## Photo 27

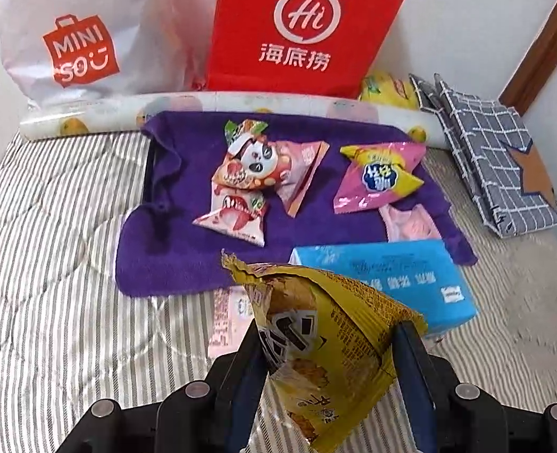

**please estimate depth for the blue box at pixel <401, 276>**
~9.8 in

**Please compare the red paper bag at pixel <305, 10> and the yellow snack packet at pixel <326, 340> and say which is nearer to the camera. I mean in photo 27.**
The yellow snack packet

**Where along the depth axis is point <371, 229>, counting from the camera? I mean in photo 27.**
~13.8 in

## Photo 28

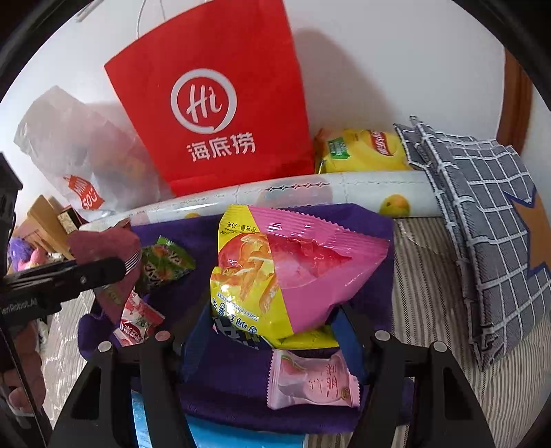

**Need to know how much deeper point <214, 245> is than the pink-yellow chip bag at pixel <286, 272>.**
~6.3 in

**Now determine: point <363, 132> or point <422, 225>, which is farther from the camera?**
Point <363, 132>

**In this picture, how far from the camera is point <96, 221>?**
~12.2 in

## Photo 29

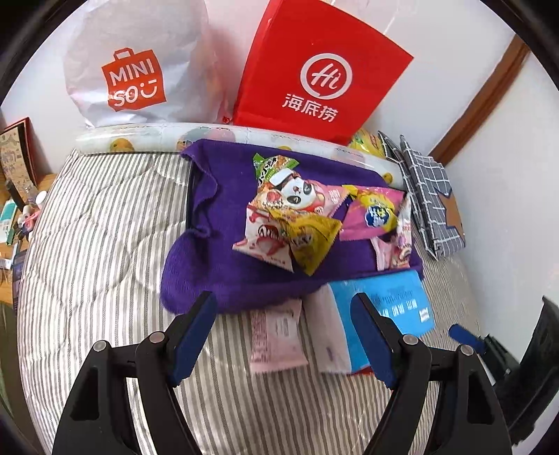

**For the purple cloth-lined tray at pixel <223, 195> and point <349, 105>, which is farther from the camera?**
Point <349, 105>

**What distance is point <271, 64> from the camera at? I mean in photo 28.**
~6.0 in

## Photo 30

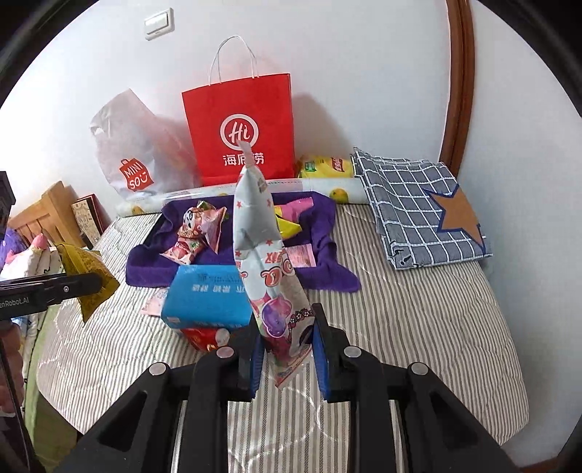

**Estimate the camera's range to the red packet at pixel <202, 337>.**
~8.9 in

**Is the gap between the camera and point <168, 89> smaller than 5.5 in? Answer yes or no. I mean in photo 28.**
No

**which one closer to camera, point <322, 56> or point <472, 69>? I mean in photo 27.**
Point <322, 56>

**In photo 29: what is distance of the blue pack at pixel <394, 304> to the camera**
~7.9 in

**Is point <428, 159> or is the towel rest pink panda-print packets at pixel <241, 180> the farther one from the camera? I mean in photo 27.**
Point <428, 159>

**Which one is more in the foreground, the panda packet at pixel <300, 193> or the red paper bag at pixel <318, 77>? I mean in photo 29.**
The panda packet

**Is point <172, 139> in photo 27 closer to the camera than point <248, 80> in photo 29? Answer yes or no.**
No

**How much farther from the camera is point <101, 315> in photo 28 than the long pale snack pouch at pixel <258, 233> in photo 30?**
4.3 in

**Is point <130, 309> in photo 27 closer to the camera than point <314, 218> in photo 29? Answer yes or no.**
No

